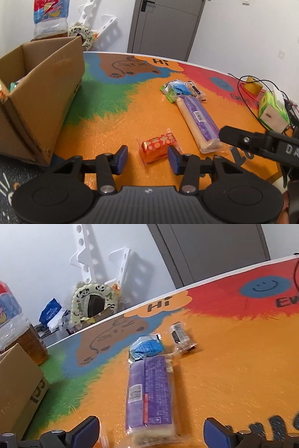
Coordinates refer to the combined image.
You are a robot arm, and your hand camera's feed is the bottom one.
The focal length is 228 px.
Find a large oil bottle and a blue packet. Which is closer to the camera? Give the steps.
Large oil bottle: pixel (4, 317), depth ≈ 43.8 cm
Blue packet: pixel (146, 347), depth ≈ 29.2 cm
Comparison: 29.2 < 43.8
Answer: blue packet
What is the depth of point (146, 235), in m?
1.61
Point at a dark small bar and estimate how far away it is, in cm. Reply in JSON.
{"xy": [182, 338], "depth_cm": 28.4}
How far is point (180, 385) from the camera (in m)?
0.25
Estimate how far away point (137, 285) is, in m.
1.88
